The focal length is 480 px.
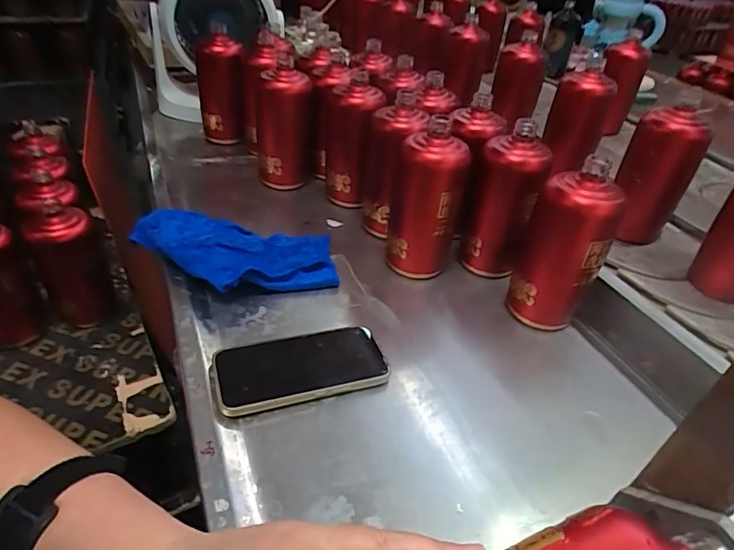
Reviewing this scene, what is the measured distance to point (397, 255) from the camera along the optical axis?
22.61 inches

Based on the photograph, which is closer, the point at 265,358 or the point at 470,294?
the point at 265,358

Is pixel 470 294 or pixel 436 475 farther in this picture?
pixel 470 294

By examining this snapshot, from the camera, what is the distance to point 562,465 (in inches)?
15.92

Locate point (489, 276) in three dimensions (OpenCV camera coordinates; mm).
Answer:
(155, 1, 605)

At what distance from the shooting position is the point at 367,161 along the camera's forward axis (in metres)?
0.62

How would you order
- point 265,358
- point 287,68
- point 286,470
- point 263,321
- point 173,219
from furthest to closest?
point 287,68, point 173,219, point 263,321, point 265,358, point 286,470

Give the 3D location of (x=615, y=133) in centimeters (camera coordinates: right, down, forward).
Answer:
(50.4, -28.7, 97.0)

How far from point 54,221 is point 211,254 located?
0.24 meters

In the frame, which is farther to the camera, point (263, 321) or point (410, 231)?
point (410, 231)

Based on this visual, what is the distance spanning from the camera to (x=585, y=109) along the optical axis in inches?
27.88

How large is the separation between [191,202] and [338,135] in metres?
0.23

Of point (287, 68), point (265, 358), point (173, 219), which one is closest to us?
point (265, 358)

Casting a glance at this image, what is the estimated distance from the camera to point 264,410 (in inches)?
16.17

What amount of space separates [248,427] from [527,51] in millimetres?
751

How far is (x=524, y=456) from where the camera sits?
16.16 inches

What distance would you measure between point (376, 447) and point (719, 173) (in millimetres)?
847

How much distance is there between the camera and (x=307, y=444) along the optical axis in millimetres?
398

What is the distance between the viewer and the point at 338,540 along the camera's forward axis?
9.04 inches

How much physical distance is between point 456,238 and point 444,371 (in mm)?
232

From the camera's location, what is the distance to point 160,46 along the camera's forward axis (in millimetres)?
820

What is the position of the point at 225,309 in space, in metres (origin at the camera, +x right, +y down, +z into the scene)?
(-0.150, 0.037, 0.507)

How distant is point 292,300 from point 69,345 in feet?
1.16
